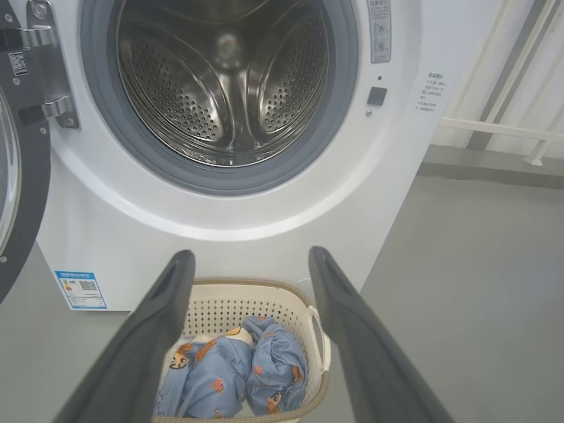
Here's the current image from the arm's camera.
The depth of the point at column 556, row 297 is 0.813 meters.
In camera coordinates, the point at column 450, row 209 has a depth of 1.134 meters.
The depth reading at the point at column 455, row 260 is 0.878 meters.
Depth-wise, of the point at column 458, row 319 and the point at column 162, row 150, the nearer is the point at column 162, row 150.
